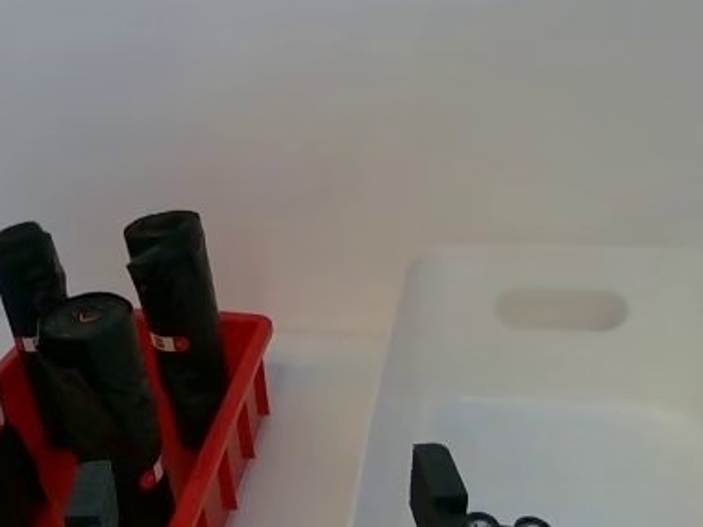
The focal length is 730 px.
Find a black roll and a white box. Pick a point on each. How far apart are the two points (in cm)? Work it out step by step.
Black roll: pixel (165, 243), depth ~ 42.5 cm
White box: pixel (626, 396), depth ~ 47.2 cm
Difference across the image ~ 31.1 cm
Depth difference = 47.2 - 42.5 = 4.7 cm
Distance = sqrt(difference across the image**2 + depth difference**2) = sqrt(31.1**2 + 4.7**2) = 31.5 cm
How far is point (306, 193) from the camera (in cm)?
57.0
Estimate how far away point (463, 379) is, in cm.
50.3
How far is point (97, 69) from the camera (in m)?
0.57
